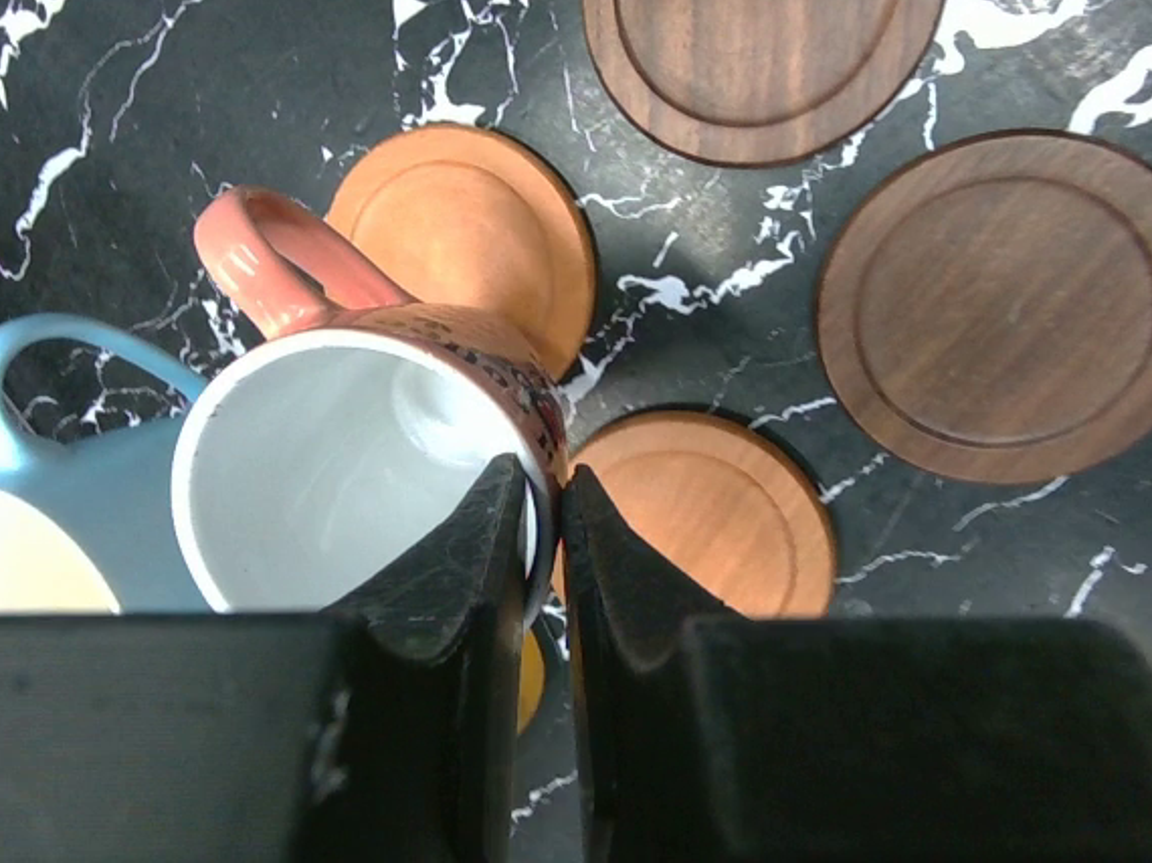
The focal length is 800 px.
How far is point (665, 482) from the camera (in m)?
0.237
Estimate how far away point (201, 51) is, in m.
0.256
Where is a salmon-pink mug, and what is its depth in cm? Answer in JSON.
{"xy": [342, 437], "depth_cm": 17.4}
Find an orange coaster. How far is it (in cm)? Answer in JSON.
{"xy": [469, 221], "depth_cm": 23.5}
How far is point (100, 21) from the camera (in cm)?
26.6
